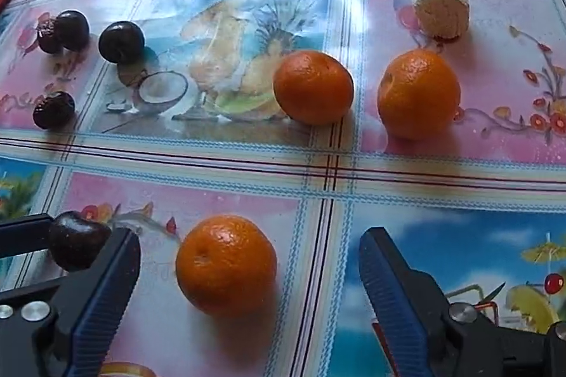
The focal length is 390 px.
Seen from the camera, is the motion right or left when the hand shifts sideways from where the small dark fruit located at 77,240 is to where the orange located at 225,263 is?
1. left
2. right
2
Numbering them 1 and 2 from the left in this photo, which gets number 1, the orange located at 225,263 or the small dark fruit located at 77,240?
1. the small dark fruit
2. the orange
1
